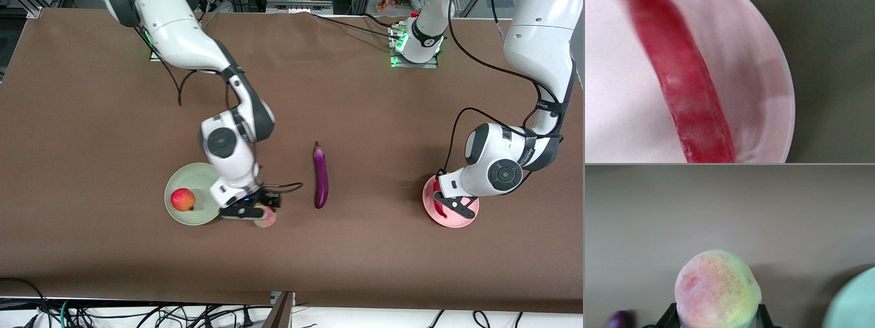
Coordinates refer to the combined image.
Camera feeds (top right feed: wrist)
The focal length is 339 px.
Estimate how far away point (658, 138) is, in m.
0.221
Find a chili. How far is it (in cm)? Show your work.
Location: (676, 84)
Opposite edges: (655, 73), (701, 54)
Apparent size = √((701 - 655)² + (73 - 54)²) = 50 px
True size ≈ 2.7 cm
Depth = focal length · true size / apparent size = 339 · 2.7 / 50 = 18.3 cm
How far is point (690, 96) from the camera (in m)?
0.180
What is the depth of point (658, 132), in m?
0.220
